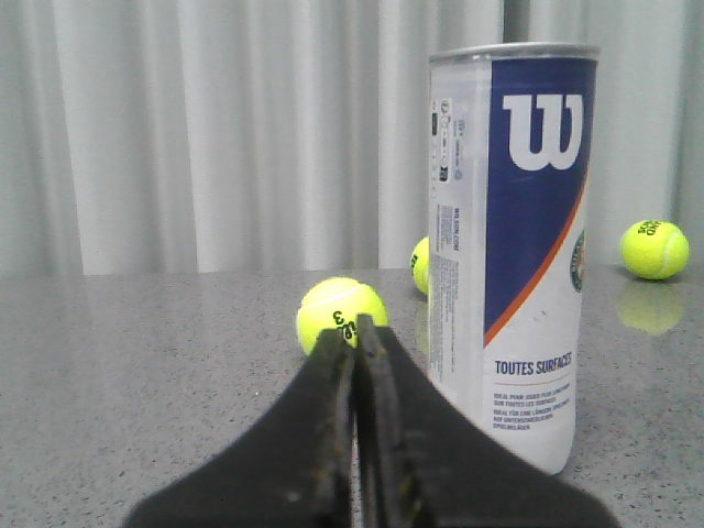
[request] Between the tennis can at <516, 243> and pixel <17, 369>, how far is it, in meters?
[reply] 0.38 meters.
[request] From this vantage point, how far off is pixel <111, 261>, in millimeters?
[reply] 661 millimeters.
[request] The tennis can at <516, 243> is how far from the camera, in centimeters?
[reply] 24 centimeters.
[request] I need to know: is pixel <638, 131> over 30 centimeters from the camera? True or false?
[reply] True.
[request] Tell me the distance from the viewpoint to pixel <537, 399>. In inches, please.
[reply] 10 inches.
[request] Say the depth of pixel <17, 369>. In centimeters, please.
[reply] 41 centimeters.
